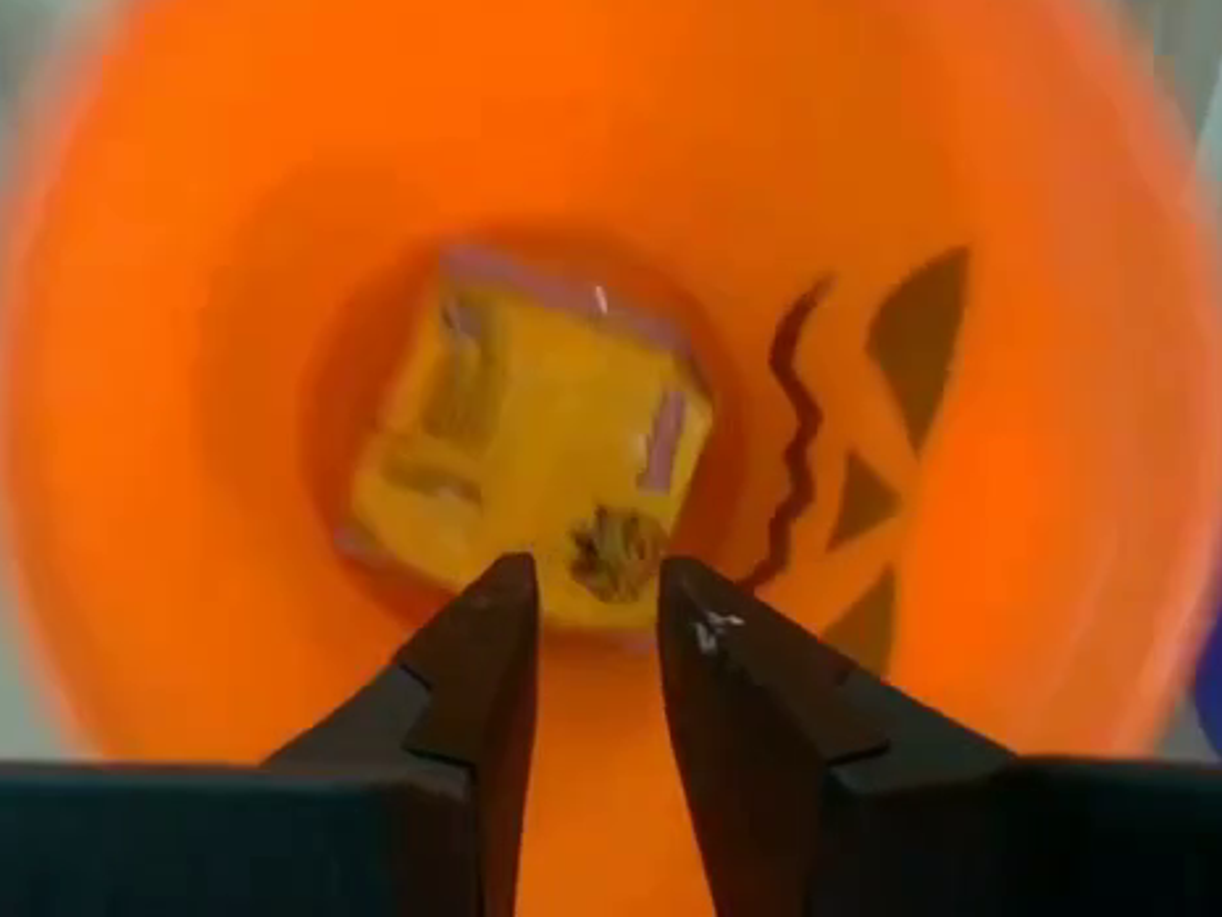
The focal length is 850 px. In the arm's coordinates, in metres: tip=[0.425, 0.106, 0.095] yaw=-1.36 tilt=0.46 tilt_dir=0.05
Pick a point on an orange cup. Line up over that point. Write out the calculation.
Orange cup: at (852, 158)
Spot straight below the gripper: (545, 576)
Error right in the picture ≈ 0.046 m
Error up in the picture ≈ 0.071 m
Picture right, in the arm's axes = (cos(yaw), sin(yaw)) = (cos(-1.36), sin(-1.36)) = (0.209, -0.978)
Picture up, in the arm's axes = (-sin(yaw), cos(yaw)) = (0.978, 0.209)
Move = error right · picture right + error up · picture up = 0.046 · (0.209, -0.978) + 0.071 · (0.978, 0.209) = (0.079, -0.030) m
Target = tip + move = (0.425, 0.106) + (0.079, -0.030) = (0.504, 0.076) m
Length of the move = √(0.079² + (-0.030)²) = 0.085 m
Lined up to begin with (within 0.02 m)? 0.085 ≥ 0.02, so no
